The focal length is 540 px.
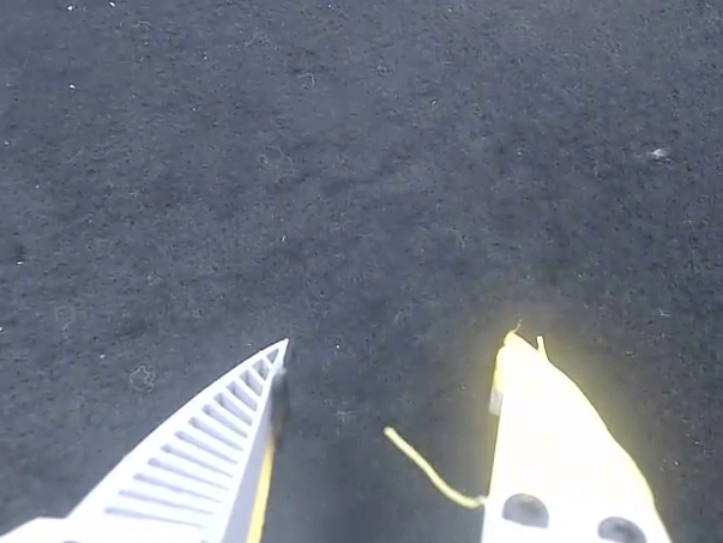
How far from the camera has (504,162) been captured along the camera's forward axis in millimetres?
243

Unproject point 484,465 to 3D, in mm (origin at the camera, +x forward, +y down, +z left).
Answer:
(190, 67, -43)

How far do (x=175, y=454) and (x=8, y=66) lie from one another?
0.199m

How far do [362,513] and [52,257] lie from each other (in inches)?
5.35

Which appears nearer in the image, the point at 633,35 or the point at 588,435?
the point at 588,435

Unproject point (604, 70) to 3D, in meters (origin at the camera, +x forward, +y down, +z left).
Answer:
(0.279, -0.102, -0.124)

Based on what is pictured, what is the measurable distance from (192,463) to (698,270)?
23.3cm

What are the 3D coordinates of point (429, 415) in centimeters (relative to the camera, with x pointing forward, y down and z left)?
(19.3, 5.1, -2.4)

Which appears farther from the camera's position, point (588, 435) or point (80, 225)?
point (80, 225)

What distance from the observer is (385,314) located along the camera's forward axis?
205 mm

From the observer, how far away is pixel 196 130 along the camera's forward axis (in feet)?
0.719

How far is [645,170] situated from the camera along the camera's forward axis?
0.843 feet

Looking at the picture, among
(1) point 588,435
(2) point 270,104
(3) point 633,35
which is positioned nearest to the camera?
(1) point 588,435

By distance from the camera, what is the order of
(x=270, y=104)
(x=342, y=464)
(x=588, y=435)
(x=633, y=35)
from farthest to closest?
1. (x=633, y=35)
2. (x=270, y=104)
3. (x=342, y=464)
4. (x=588, y=435)

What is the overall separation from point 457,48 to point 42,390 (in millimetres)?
227

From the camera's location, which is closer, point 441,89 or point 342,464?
point 342,464

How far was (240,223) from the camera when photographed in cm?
20.7

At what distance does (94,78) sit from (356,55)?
0.369 feet

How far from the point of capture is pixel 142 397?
17.7 cm

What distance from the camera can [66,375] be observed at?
0.574ft

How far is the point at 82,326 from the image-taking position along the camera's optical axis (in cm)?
18.1

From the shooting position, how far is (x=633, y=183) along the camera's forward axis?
25.3 cm

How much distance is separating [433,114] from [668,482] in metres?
0.173
